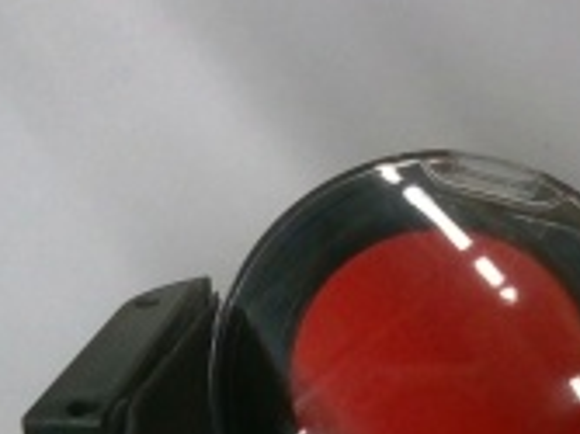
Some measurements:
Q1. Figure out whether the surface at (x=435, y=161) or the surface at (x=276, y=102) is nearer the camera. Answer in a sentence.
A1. Comparing how far the surface at (x=276, y=102) and the surface at (x=435, y=161) are from the camera, the nearer is the surface at (x=435, y=161).

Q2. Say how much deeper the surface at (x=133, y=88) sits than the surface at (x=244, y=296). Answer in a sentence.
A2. Measured from the camera, the surface at (x=133, y=88) sits behind the surface at (x=244, y=296) by 0.112 m.

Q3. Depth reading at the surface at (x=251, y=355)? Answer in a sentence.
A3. The camera is separated from the surface at (x=251, y=355) by 0.083 m.

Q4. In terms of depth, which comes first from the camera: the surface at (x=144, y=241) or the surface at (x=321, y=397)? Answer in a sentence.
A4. Depth-wise, of the surface at (x=144, y=241) and the surface at (x=321, y=397), the nearer is the surface at (x=321, y=397).

